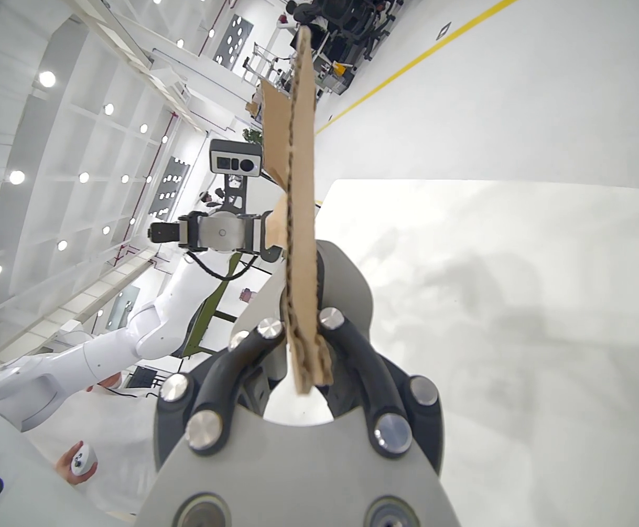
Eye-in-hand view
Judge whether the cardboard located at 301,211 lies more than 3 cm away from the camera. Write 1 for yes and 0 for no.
1

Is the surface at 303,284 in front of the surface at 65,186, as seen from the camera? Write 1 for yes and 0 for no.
1

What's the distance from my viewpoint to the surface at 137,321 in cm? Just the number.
51

